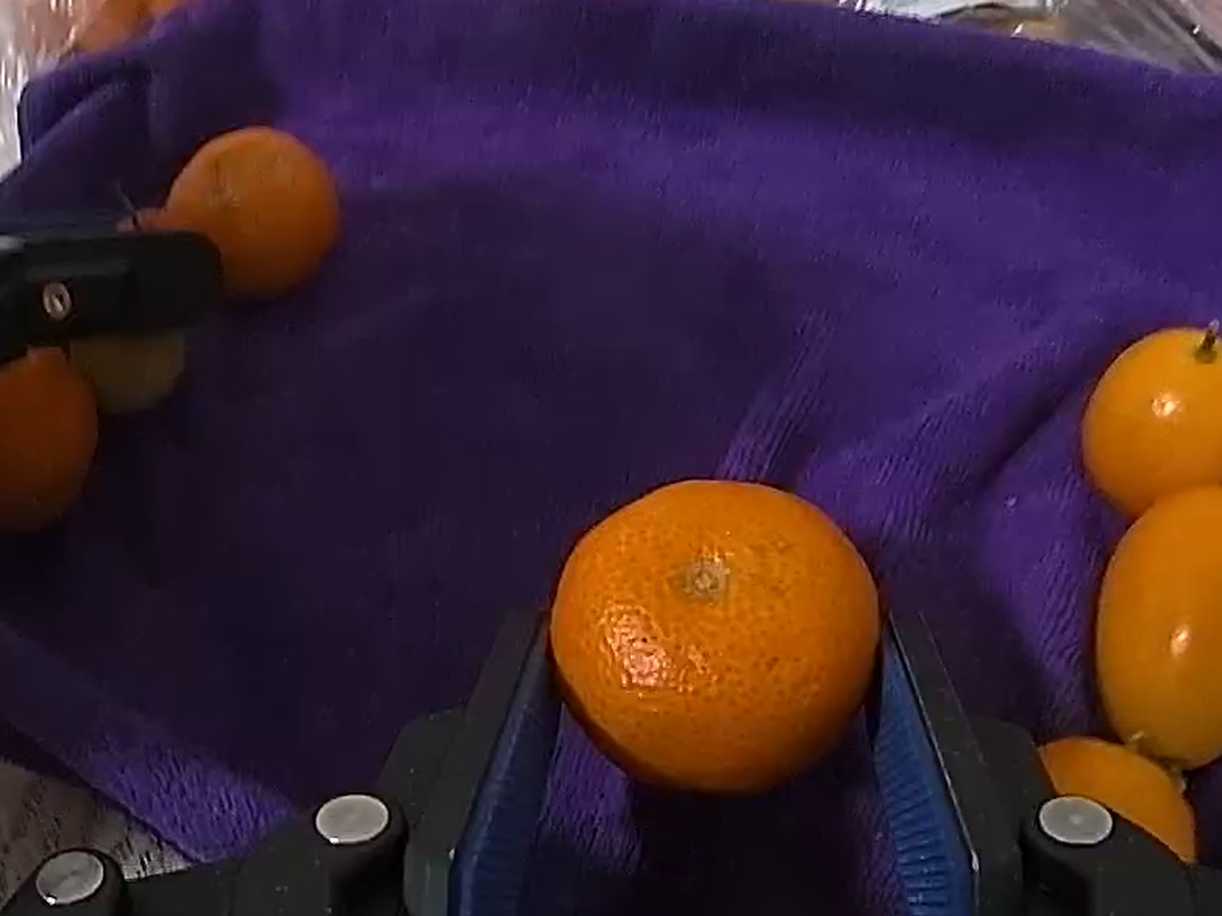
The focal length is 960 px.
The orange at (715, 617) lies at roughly 10.4 cm from the camera.
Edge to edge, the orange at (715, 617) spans 3.8 cm.
